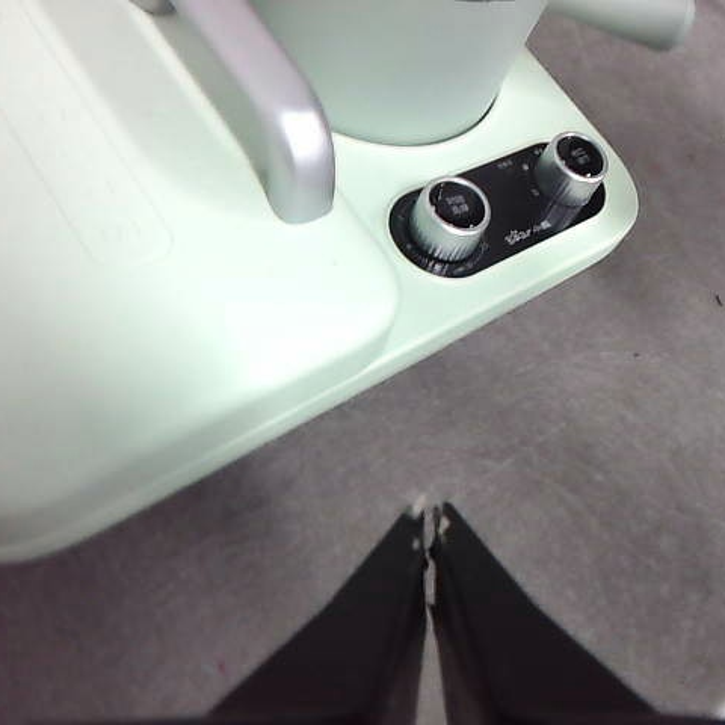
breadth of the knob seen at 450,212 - 3 cm
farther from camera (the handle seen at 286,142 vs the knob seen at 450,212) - the knob
